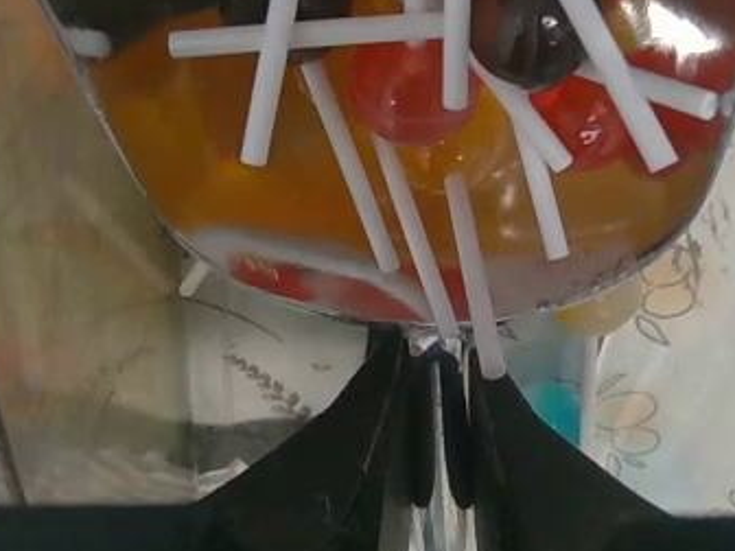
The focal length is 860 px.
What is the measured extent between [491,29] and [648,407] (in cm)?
10.3

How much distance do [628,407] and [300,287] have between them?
7.8 cm

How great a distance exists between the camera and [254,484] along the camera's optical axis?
89 millimetres

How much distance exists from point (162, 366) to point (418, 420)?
54 millimetres

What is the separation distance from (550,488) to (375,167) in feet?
0.139

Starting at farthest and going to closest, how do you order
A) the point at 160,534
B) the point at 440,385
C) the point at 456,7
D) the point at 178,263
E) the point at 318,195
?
1. the point at 178,263
2. the point at 440,385
3. the point at 318,195
4. the point at 456,7
5. the point at 160,534

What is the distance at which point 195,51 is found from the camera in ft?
0.308

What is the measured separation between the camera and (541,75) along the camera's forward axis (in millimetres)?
88

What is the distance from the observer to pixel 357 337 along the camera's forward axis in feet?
0.514

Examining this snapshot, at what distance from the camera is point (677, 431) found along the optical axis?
0.166 meters

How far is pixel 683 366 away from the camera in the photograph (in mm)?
155

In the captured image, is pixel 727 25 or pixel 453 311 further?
pixel 453 311

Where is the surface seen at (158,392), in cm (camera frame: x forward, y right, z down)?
(15.9, -3.7, 2.1)

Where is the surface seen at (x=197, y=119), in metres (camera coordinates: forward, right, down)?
(0.102, -0.020, -0.018)

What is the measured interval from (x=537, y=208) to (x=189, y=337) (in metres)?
0.082

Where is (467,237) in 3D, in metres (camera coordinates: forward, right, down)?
(0.108, 0.013, -0.005)

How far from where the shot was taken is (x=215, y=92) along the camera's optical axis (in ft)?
0.328

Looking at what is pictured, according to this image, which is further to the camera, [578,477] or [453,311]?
[453,311]

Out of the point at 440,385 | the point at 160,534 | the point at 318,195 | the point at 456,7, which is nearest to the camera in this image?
the point at 160,534

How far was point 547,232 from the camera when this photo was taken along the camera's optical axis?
0.104 m

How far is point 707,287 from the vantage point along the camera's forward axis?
14.2 centimetres

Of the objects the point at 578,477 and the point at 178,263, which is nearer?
the point at 578,477

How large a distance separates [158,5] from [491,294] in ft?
0.181
